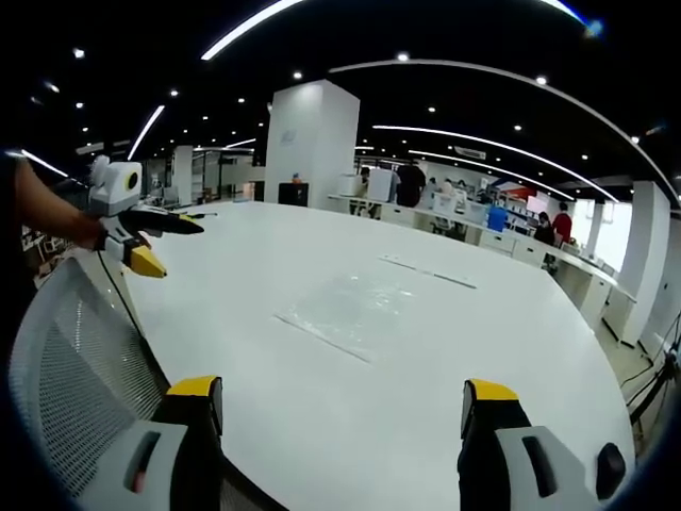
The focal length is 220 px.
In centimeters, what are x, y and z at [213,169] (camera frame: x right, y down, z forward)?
(-355.3, -287.7, 509.7)

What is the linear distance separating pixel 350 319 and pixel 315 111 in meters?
3.09

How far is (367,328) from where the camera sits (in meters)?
0.34

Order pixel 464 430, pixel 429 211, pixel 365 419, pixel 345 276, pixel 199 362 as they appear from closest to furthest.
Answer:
1. pixel 464 430
2. pixel 365 419
3. pixel 199 362
4. pixel 345 276
5. pixel 429 211

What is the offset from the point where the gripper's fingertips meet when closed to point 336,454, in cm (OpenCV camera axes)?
(-1.5, 10.3, 2.4)

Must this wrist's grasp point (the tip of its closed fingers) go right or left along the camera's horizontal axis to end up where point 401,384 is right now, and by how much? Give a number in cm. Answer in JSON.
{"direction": "right", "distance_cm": 6.0}

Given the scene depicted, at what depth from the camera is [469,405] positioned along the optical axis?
0.07 meters

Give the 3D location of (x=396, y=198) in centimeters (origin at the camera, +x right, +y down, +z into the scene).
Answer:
(69.5, -93.3, 266.9)

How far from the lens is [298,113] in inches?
100.44

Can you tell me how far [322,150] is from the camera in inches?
108.38

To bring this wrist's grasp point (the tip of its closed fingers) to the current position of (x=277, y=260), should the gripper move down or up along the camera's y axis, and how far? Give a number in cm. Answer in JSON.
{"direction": "up", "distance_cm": 8.7}

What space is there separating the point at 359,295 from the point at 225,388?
29.5 cm

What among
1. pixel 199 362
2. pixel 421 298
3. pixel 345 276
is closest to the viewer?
pixel 199 362

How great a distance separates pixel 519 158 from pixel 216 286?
6902 mm

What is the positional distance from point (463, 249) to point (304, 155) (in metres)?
2.56

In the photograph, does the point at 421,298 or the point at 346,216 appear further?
the point at 346,216

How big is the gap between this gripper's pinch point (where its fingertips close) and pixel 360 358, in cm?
15.8

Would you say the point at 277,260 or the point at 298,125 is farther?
the point at 298,125

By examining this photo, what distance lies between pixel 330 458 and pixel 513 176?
709.4 cm

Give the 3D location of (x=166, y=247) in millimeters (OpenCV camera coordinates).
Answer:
(-569, -83, 574)

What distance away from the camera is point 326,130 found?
2.65 m

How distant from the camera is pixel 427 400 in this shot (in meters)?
0.21

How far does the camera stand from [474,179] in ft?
16.71

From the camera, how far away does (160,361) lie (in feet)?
0.66

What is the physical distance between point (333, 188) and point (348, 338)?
3.16 meters

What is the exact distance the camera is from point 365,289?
18.15 inches
